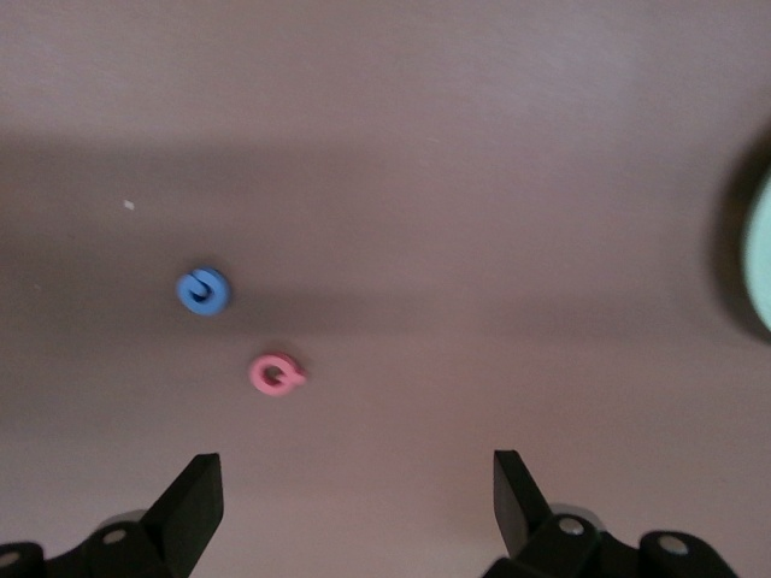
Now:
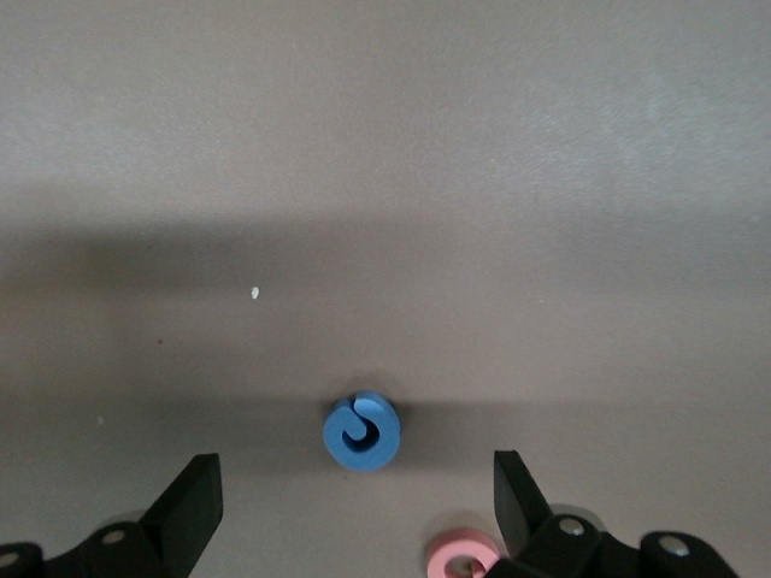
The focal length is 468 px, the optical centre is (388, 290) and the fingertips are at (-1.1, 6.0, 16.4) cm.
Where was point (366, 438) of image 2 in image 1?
[206, 295]
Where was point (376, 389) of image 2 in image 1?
[213, 266]
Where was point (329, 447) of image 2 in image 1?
[181, 299]
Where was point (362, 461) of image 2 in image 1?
[203, 308]
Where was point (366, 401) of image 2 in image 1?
[203, 272]
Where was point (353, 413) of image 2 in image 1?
[195, 279]
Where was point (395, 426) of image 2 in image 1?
[225, 288]
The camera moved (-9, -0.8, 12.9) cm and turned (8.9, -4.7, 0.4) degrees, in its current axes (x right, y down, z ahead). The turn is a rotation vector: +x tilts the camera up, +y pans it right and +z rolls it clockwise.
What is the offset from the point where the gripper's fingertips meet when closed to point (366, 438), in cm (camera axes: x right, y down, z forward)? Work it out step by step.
Match in image 1: (206, 295)
Lens distortion: small
With the camera's turn undone = (206, 295) rotated by (-8.9, 4.7, -0.4) degrees = (247, 368)
Shift in x = 247 − 366 = -119 px
Pixels from centre = 247 − 388 = -141 px
Depth = (focal length × move right − pixels from centre × move ahead) ÷ shift = (468 × (-9) − (-141) × 12.9) ÷ (-119) = (-4212 − (-1818.9)) ÷ (-119) = -2393.1 ÷ (-119) = 20.1 cm
Right of the camera = (x − centre x) × depth ÷ focal length = (366 − 388) × 20.1 ÷ 468 = -0.9 cm
Down from the camera = (y − centre y) × depth ÷ focal length = (438 − 290) × 20.1 ÷ 468 = 6.4 cm
From the fingertips = (right, down, depth) − fingertips = (-0.9, 6.4, 20.1) − (-1.1, 6.0, 16.4) = (0.2, 0.4, 3.7) cm
Between the fingers? no
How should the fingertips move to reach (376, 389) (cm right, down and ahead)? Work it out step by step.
Match in image 1: (213, 266)
Lens distortion: small
With the camera's turn undone = (213, 266) rotated by (-8.9, 4.7, -0.4) degrees = (255, 340)
Shift in x = 255 − 376 = -121 px
Pixels from centre = 255 − 388 = -133 px
Depth = (focal length × move right − pixels from centre × move ahead) ÷ shift = (468 × (-9) − (-133) × 12.9) ÷ (-121) = (-4212 − (-1715.7)) ÷ (-121) = -2496.3 ÷ (-121) = 20.6 cm
Right of the camera = (x − centre x) × depth ÷ focal length = (376 − 388) × 20.6 ÷ 468 = -0.5 cm
Down from the camera = (y − centre y) × depth ÷ focal length = (389 − 290) × 20.6 ÷ 468 = 4.4 cm
From the fingertips = (right, down, depth) − fingertips = (-0.5, 4.4, 20.6) − (-1.1, 6.0, 16.4) = (0.6, -1.6, 4.2) cm
Between the fingers? no
